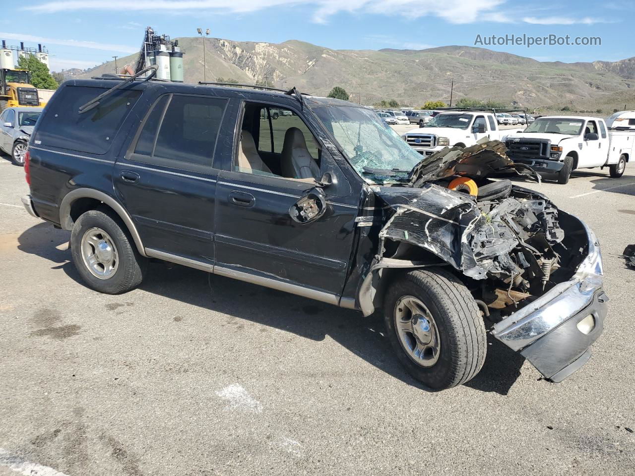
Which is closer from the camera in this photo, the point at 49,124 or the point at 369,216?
the point at 369,216

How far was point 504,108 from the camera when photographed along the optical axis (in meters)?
12.4

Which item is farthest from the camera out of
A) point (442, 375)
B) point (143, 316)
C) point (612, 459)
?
point (143, 316)

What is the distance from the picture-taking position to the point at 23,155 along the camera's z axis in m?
14.2

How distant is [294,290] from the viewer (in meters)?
3.92

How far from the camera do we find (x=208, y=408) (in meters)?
3.19

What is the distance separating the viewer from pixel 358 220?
3.55 metres

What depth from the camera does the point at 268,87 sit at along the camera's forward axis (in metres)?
4.58

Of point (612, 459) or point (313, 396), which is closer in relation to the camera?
point (612, 459)

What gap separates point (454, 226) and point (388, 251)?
52 cm

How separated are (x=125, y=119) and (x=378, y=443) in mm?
3515

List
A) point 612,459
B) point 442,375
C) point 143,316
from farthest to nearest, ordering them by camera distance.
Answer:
1. point 143,316
2. point 442,375
3. point 612,459

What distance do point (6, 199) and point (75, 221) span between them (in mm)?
5498

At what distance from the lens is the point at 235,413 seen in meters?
3.14

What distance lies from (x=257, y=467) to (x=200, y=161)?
2.48 meters

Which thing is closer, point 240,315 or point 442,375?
point 442,375

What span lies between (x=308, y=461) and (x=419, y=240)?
4.95 feet

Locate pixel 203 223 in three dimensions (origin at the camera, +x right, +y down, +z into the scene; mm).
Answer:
(-950, -118, 4164)

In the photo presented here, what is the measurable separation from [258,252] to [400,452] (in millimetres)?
1839

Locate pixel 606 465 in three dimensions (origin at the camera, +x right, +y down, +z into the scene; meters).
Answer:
(1.61, 1.27, 2.79)

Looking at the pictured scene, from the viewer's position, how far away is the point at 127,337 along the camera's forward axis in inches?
161

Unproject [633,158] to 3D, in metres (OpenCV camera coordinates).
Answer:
(10.32, -2.60, 16.34)

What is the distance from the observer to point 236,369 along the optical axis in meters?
3.66
